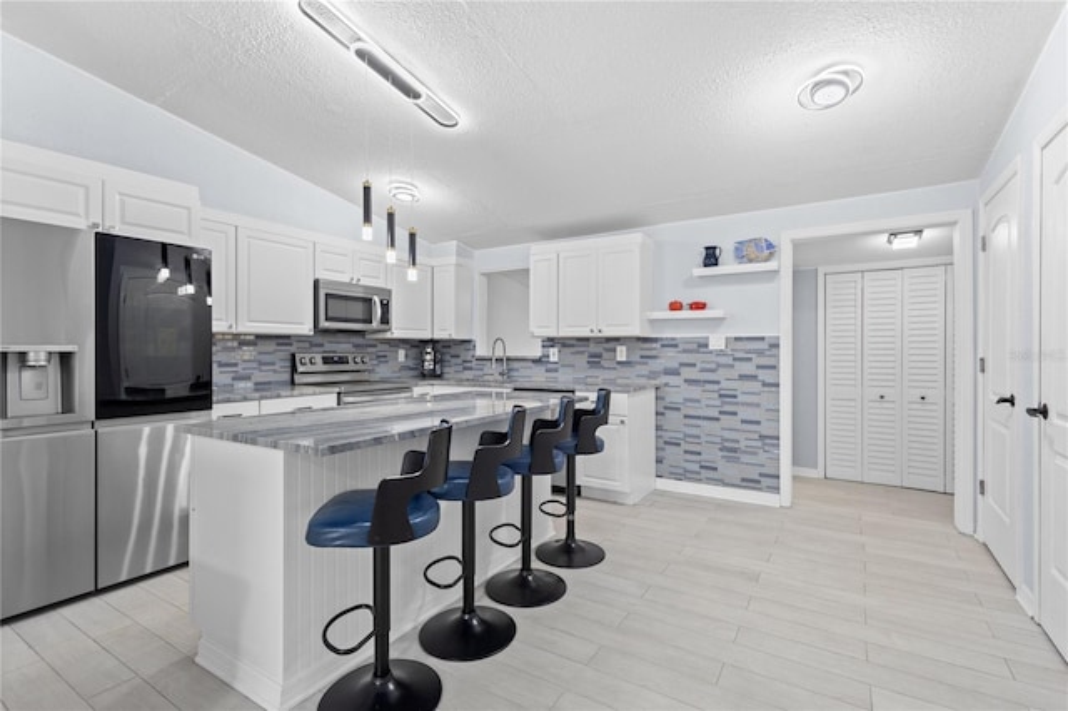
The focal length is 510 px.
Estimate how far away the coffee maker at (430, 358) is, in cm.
559.8
